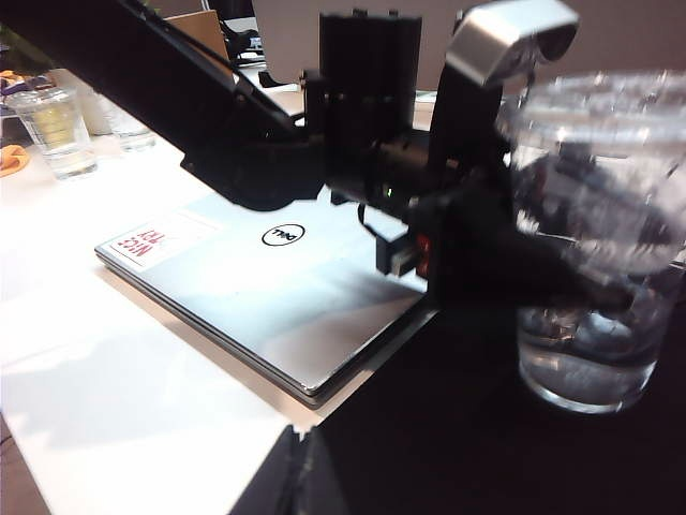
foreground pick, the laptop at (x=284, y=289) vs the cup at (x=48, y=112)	the laptop
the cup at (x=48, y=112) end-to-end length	12.6 cm
